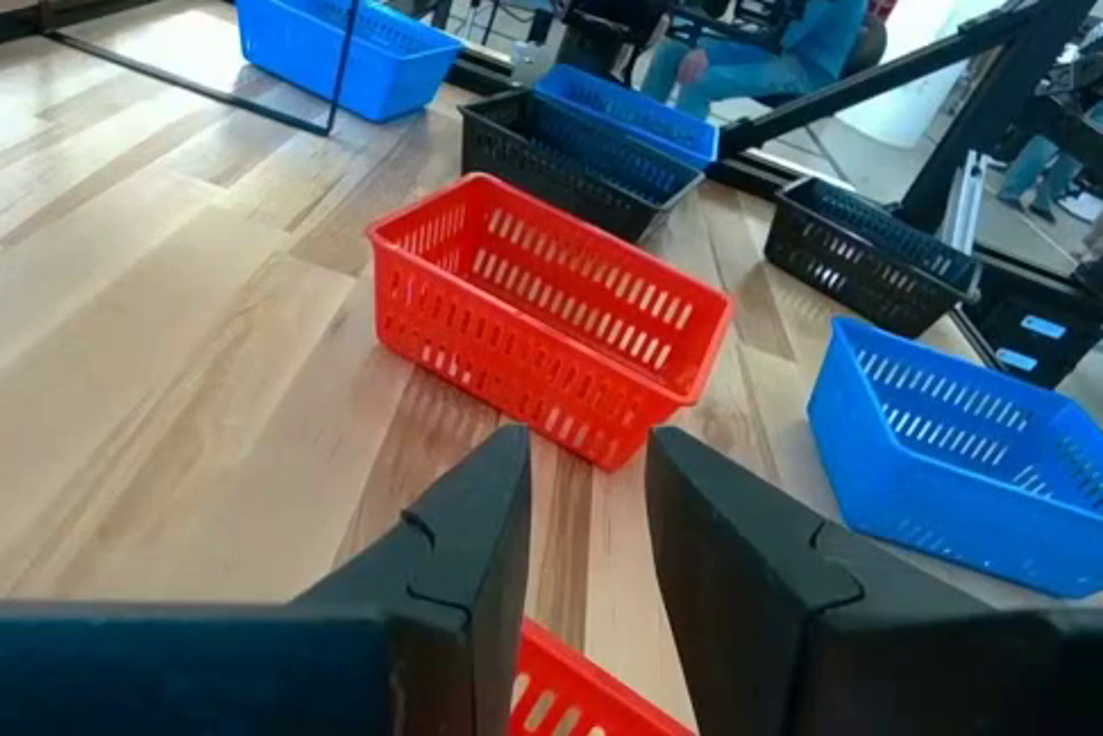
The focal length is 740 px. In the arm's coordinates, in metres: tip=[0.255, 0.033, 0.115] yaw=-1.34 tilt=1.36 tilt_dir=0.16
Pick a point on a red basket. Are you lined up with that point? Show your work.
Red basket: at (570, 371)
Where the gripper would land if it went straight down: below the image
Offset right in the image ≈ 0.036 m
Offset up in the image ≈ 0.166 m
Image right, in the arm's axes = (cos(yaw), sin(yaw)) = (cos(-1.34), sin(-1.34)) = (0.229, -0.973)
Image up, in the arm's axes = (-sin(yaw), cos(yaw)) = (0.973, 0.229)
Move = offset right × image right + offset up × image up = 0.036 × (0.229, -0.973) + 0.166 × (0.973, 0.229) = (0.170, 0.003) m
New position = tip + move = (0.255, 0.033) + (0.170, 0.003) = (0.425, 0.036) m
Length of the move = √(0.170² + 0.003²) = 0.170 m
Lined up (within 0.02 m)? 0.170 ≥ 0.02, so no
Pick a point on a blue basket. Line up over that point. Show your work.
Blue basket: at (924, 473)
Where the gripper would land if it went straight down: below the image
Offset right in the image ≈ 0.196 m
Offset up in the image ≈ 0.151 m
Image right, in the arm's axes = (cos(yaw), sin(yaw)) = (cos(-1.34), sin(-1.34)) = (0.229, -0.973)
Image up, in the arm's axes = (-sin(yaw), cos(yaw)) = (0.973, 0.229)
Move = offset right × image right + offset up × image up = 0.196 × (0.229, -0.973) + 0.151 × (0.973, 0.229) = (0.192, -0.156) m
New position = tip + move = (0.255, 0.033) + (0.192, -0.156) = (0.447, -0.123) m
Length of the move = √(0.192² + (-0.156)²) = 0.247 m
Lined up before moving (within 0.02 m)? 0.247 ≥ 0.02, so no
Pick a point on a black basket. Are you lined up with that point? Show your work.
Black basket: at (607, 198)
Where the gripper would land if it went straight down: below the image
Offset right in the image ≈ 0.070 m
Offset up in the image ≈ 0.372 m
Image right, in the arm's axes = (cos(yaw), sin(yaw)) = (cos(-1.34), sin(-1.34)) = (0.229, -0.973)
Image up, in the arm's axes = (-sin(yaw), cos(yaw)) = (0.973, 0.229)
Move = offset right × image right + offset up × image up = 0.070 × (0.229, -0.973) + 0.372 × (0.973, 0.229) = (0.378, 0.017) m
New position = tip + move = (0.255, 0.033) + (0.378, 0.017) = (0.633, 0.050) m
Length of the move = √(0.378² + 0.017²) = 0.378 m
Lined up (within 0.02 m)? 0.378 ≥ 0.02, so no
